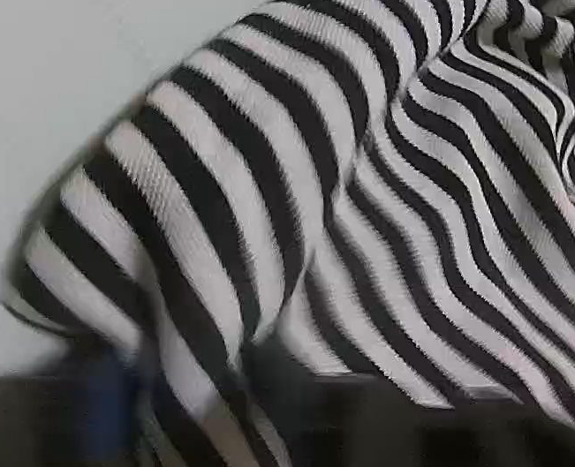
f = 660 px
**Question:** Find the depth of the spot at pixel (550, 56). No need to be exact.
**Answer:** I'd say 27 cm.

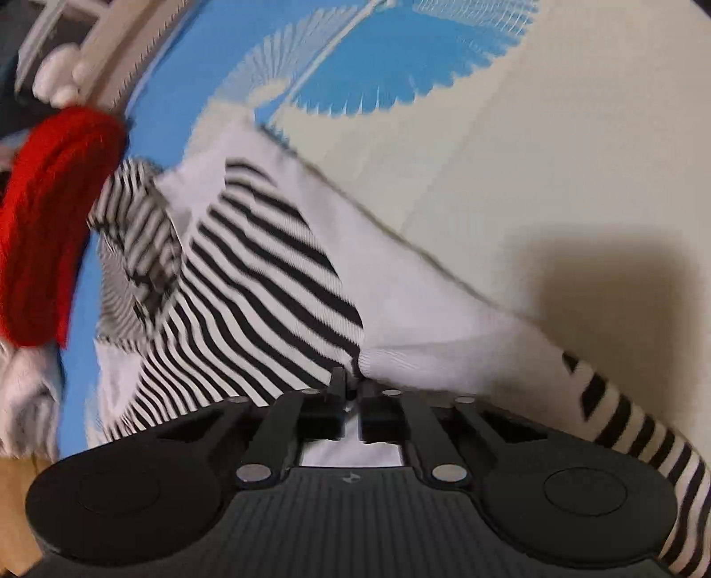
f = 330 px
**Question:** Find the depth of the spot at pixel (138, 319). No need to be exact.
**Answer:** I'd say 33 cm.

